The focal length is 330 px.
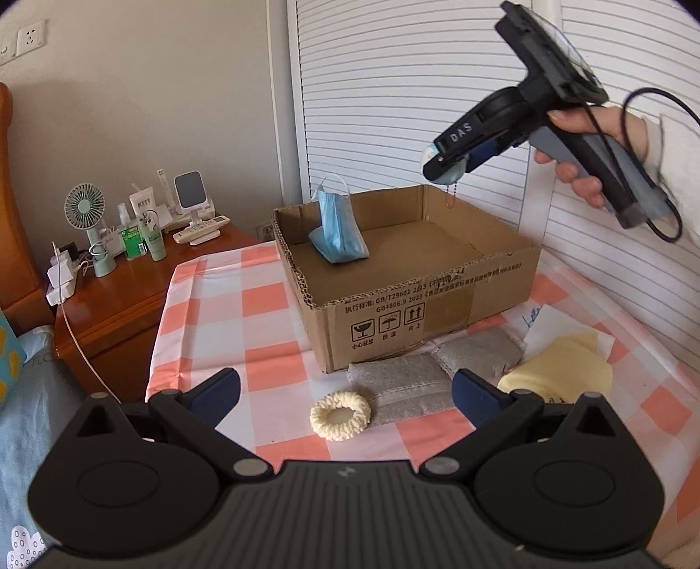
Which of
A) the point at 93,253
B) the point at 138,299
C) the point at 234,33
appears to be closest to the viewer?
the point at 138,299

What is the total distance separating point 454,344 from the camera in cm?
28.7

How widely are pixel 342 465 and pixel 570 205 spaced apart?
54.5 centimetres

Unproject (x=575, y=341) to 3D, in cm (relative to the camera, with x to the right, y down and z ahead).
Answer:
(20.7, 4.2, 23.8)

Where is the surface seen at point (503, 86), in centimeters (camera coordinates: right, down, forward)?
(28.0, -36.8, 43.8)

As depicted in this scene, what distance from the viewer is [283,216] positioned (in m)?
0.439

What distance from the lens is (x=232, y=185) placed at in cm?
93.6

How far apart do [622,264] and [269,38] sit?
3.485 ft

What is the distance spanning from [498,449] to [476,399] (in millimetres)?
47

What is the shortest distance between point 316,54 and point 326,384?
881mm

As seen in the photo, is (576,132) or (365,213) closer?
(576,132)

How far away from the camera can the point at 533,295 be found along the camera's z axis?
1.160 feet

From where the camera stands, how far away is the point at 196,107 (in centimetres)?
74.1

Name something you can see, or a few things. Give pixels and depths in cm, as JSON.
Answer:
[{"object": "yellow cloth", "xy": [560, 368], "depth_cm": 21.5}, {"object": "blue face mask", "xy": [337, 226], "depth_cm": 38.4}, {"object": "cream scrunchie", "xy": [340, 416], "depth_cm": 24.0}, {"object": "small fan", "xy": [85, 208], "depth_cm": 51.7}, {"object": "wooden nightstand", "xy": [127, 289], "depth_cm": 52.9}]

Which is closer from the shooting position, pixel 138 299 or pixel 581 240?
pixel 581 240

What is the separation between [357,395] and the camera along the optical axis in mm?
244

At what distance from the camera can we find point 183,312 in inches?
14.51

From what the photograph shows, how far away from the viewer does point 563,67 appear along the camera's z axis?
0.436 feet
